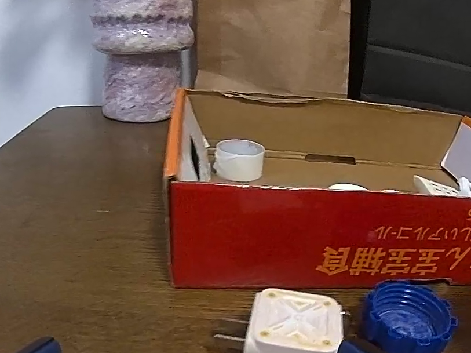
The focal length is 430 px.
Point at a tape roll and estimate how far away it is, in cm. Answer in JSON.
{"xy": [241, 159], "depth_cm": 38.3}
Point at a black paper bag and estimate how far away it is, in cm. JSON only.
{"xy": [441, 21], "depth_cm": 44.2}
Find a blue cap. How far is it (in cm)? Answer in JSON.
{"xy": [409, 320], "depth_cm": 22.4}
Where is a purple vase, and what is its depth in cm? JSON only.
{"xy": [142, 27], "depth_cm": 47.3}
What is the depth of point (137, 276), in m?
0.27
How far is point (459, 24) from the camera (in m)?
0.44
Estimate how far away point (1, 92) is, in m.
0.65
